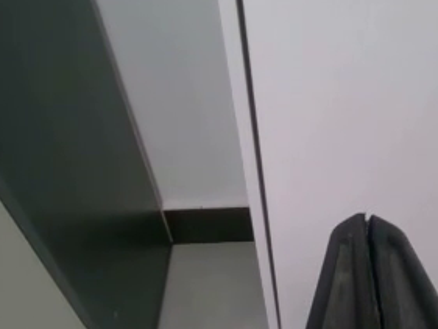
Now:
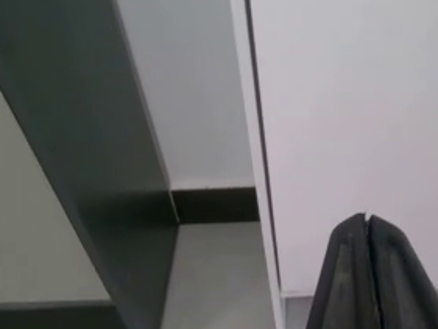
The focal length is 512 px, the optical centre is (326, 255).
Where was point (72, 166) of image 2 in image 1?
[48, 204]
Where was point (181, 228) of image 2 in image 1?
[175, 248]
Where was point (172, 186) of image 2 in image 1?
[164, 205]
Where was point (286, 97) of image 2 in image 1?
[292, 138]
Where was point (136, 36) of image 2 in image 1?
[123, 47]
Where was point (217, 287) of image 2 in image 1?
[212, 315]
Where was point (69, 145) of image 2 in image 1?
[44, 182]
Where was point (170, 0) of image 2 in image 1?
[161, 9]
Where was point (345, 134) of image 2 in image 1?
[359, 177]
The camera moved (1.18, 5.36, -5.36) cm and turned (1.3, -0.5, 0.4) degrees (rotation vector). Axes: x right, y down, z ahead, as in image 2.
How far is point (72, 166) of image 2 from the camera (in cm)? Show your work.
Match in image 1: (48, 204)
Lens distortion: small
Without the rotation = (48, 204) rotated by (-1.3, 0.5, -0.4) degrees = (54, 218)
Shift in y = 218 - 166 = 52 px
Pixels from centre = 218 - 255 = -37 px
Depth = (focal length × move down - pixels from centre × move ahead) / shift = (512 × 5.36 - (-37) × (-5.36)) / 52 = (2744.32 - 198.32) / 52 = 2546 / 52 = 49.0 cm
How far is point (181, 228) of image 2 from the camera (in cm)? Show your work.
Match in image 1: (175, 248)
Lens distortion: small
Without the rotation = (175, 248) rotated by (-1.3, 0.5, -0.4) degrees = (180, 261)
Shift in y = 261 - 228 = 33 px
Pixels from centre = 261 - 255 = 6 px
Depth = (focal length × move down - pixels from centre × move ahead) / shift = (512 × 5.36 - 6 × (-5.36)) / 33 = (2744.32 - (-32.16)) / 33 = 2776.48 / 33 = 84.1 cm
